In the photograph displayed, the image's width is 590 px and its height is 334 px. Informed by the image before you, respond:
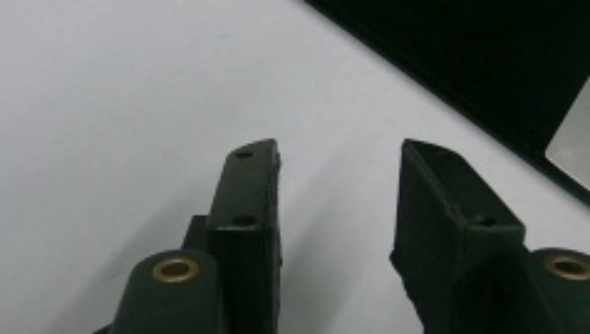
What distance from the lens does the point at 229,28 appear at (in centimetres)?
15.8

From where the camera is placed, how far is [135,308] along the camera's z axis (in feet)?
0.221

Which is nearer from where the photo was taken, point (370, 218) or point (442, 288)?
point (442, 288)

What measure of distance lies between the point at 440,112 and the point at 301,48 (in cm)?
4.5

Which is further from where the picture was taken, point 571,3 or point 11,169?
point 571,3

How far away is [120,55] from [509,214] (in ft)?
0.357

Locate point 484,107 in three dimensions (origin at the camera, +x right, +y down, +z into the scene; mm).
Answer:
(56, -17, 160)

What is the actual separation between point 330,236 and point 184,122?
0.156 feet

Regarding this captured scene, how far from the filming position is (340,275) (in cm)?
12.7

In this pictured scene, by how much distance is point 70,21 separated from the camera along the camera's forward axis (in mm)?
149

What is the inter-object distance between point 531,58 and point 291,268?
0.109m

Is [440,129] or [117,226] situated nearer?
[117,226]

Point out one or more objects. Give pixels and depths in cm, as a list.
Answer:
- plate (524, 25): 18.1 cm

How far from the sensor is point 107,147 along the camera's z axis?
0.132 meters

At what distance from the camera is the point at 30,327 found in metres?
0.108

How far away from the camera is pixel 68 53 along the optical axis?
14.3 cm

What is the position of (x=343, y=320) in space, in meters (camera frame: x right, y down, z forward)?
(0.011, 0.036, 0.122)

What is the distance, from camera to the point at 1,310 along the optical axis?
0.109 metres
